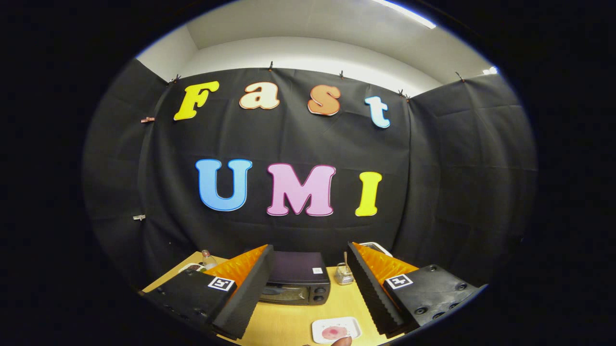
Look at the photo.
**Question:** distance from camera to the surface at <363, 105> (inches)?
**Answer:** About 34 inches

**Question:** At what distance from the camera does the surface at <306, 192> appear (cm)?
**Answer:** About 79 centimetres

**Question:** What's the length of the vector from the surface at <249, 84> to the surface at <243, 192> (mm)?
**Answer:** About 732 millimetres

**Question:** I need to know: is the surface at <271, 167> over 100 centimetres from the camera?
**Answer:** No

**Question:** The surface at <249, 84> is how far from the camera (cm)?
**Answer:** About 72 centimetres

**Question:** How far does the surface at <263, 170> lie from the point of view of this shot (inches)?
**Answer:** About 30 inches

